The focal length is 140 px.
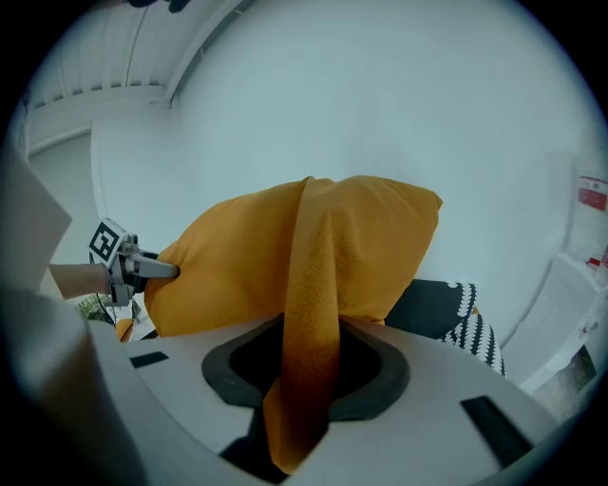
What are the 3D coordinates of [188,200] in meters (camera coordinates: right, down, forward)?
(-1.315, -0.472, 1.322)

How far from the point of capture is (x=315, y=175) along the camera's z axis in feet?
1.992

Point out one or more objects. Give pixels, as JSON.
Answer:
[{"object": "pillow", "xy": [313, 248]}]

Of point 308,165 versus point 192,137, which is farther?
point 192,137

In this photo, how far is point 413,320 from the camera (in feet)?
1.620

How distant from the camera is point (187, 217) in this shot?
4.221 feet

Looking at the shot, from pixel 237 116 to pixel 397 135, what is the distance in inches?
36.87

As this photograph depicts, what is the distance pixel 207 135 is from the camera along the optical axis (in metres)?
0.901

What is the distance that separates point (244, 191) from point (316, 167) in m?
0.540

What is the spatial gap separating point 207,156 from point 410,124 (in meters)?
1.409

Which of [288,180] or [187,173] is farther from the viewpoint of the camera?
[187,173]

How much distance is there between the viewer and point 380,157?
451mm

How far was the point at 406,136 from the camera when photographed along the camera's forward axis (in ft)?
1.228

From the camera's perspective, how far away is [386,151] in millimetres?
432

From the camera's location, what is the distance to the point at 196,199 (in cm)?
133.7

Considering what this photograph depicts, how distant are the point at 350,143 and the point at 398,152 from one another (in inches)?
7.36

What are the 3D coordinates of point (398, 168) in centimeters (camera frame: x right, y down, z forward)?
(33.7, -26.9, 43.3)

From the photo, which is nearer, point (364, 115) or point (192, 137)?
point (364, 115)
